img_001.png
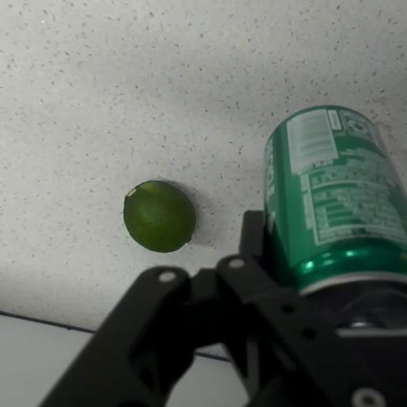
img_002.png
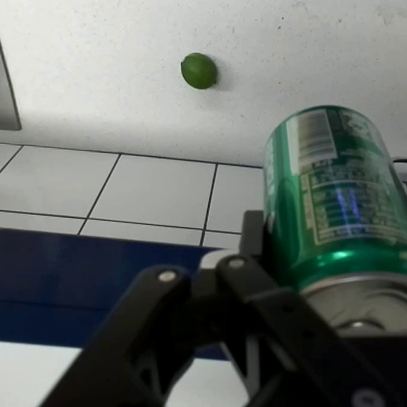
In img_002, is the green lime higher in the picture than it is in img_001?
yes
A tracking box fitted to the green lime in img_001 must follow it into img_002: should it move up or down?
up
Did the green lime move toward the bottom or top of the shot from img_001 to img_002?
top
